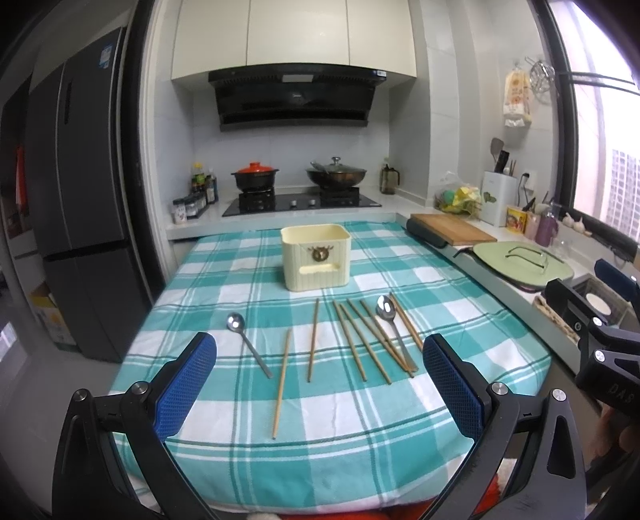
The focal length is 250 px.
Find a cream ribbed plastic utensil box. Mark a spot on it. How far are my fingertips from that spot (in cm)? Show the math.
Where the fingertips would meet: pixel (317, 329), depth: about 13.1 cm
Cream ribbed plastic utensil box: pixel (316, 253), depth: about 54.5 cm
Ahead = object depth - fingertip depth = 54.5 - 13.1 = 41.4 cm
Right of the fingertips: about -0.3 cm
Down from the fingertips: about -5.9 cm
Total distance = sqrt(ahead^2 + right^2 + down^2) = sqrt(41.4^2 + (-0.3)^2 + (-5.9)^2) = 41.8 cm
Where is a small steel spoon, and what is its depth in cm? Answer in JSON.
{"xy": [385, 307], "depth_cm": 48.5}
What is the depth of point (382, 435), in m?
0.25
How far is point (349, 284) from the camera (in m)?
0.61
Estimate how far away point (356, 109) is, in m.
1.19
